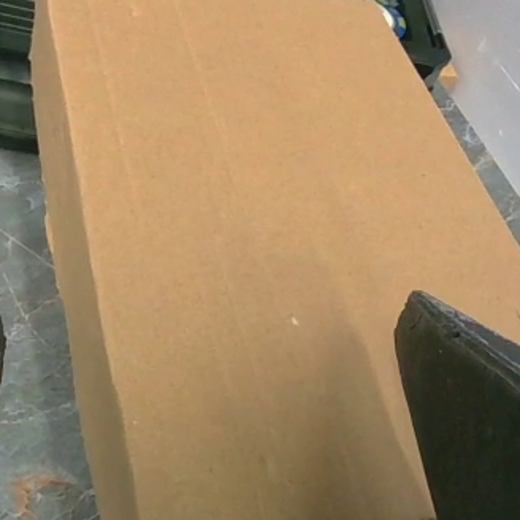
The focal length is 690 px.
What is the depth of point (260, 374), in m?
0.154
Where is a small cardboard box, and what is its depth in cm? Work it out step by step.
Position in the image: (267, 198)
Edges: (64, 302), (506, 227)
Size in the image = √((506 - 64)² + (302 - 227)²) = 448 px
Actual size ≈ 13.4 cm
Depth = focal length × actual size / size in the image = 690 × 13.4 / 448 = 20.6 cm
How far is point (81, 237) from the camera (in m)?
0.173
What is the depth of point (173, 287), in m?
0.164
